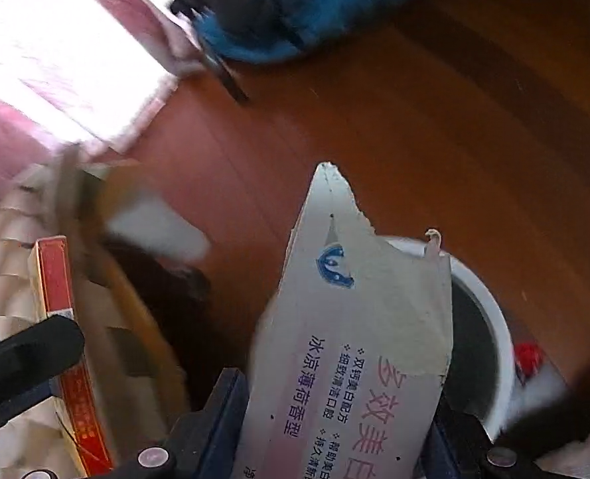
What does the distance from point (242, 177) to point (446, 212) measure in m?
0.43

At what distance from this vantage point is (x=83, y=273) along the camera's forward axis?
0.47 metres

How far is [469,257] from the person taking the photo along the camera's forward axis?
598mm

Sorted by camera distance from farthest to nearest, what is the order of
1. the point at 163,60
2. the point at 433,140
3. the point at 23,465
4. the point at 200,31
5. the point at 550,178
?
the point at 163,60 > the point at 200,31 > the point at 433,140 > the point at 550,178 > the point at 23,465

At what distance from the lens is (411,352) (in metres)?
0.09

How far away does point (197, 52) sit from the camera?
108.9 centimetres

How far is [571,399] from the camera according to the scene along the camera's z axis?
1.487 ft

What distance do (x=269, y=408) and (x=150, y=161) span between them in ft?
3.44

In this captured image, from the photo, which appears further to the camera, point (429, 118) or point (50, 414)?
point (429, 118)

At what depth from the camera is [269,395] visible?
0.10 meters

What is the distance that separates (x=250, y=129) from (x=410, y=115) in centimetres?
36.0

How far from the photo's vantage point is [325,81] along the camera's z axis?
2.821 ft

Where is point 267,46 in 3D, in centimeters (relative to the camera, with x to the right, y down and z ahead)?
(-6.4, -41.9, 82.3)

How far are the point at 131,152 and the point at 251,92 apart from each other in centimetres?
40.2

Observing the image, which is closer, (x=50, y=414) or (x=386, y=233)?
(x=50, y=414)

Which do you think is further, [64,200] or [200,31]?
[200,31]

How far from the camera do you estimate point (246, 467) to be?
0.298ft

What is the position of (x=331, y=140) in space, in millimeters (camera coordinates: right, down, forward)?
(70, -196, 792)

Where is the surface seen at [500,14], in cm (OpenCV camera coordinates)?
(44.1, -51.6, 73.3)

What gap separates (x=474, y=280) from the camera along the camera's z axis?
330mm

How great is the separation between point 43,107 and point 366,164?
88.1 cm

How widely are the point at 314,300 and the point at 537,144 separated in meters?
0.68

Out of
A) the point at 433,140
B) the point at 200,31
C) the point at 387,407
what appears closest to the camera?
the point at 387,407
